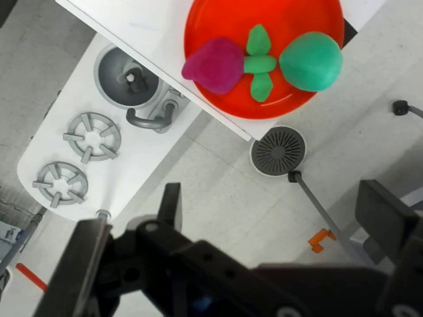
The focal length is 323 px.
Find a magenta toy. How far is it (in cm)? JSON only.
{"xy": [215, 66], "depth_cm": 35.3}
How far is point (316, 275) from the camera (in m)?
0.093
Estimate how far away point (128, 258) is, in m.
0.110
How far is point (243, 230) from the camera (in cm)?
153.5
